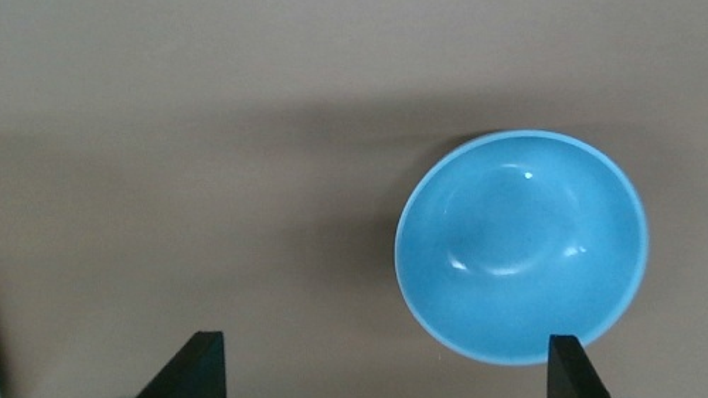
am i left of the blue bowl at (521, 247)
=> yes
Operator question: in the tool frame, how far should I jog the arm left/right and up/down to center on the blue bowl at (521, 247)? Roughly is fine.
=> right by 0.07 meters; down by 0.02 meters
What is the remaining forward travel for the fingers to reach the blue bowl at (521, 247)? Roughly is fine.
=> 0.18 meters
